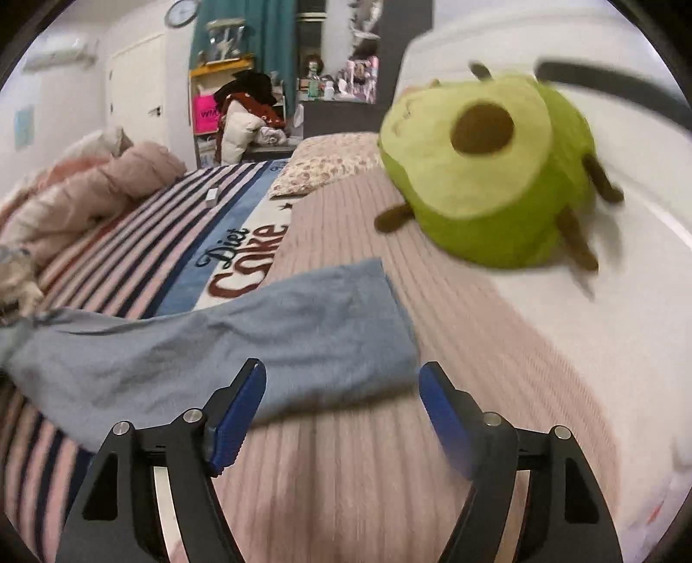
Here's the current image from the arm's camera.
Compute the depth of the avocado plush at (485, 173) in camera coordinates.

9.4 in

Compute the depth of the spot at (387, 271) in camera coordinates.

10.9 in

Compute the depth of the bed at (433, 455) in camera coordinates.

4.8 in

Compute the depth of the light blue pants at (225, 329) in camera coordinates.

8.2 in

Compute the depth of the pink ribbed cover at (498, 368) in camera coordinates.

6.2 in

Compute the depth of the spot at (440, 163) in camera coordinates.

11.2 in

